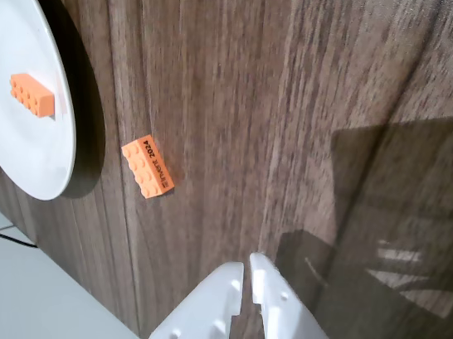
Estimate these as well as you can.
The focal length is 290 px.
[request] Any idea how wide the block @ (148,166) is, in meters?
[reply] Roughly 0.020 meters.
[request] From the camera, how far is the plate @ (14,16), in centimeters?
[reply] Roughly 20.6 centimeters.
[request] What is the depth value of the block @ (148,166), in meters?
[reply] Roughly 0.163 meters.
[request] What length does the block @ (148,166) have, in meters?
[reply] Roughly 0.035 meters.
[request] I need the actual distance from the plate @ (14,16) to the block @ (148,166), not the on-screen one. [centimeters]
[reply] Roughly 15.6 centimeters.
